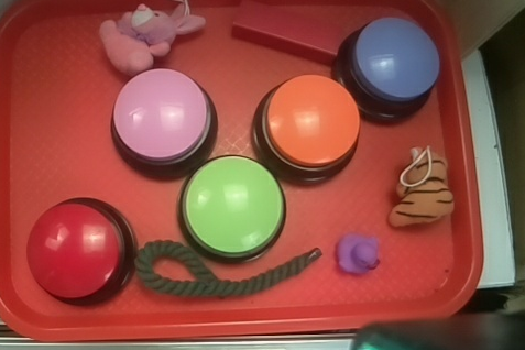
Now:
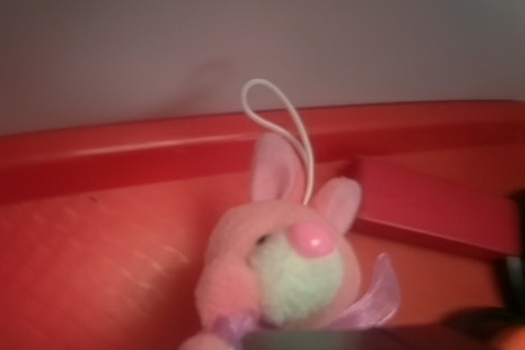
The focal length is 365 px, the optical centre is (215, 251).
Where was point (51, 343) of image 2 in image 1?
[95, 64]
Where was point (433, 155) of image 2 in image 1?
[301, 7]
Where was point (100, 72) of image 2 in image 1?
out of view
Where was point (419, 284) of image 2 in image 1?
[274, 69]
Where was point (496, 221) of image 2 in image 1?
[325, 37]
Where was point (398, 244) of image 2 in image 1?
[266, 48]
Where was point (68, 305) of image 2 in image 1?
[104, 51]
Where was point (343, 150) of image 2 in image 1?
out of view
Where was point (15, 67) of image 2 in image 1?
out of view
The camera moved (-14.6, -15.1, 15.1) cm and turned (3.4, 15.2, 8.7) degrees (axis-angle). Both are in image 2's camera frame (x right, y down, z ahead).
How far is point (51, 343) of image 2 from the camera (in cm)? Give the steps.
In image 1: (95, 64)
Lens distortion: too large to triangulate
Depth by eye ≈ 12.0 cm
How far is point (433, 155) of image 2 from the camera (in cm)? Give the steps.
In image 1: (301, 7)
Lens distortion: too large to triangulate
Depth by eye ≈ 17.1 cm
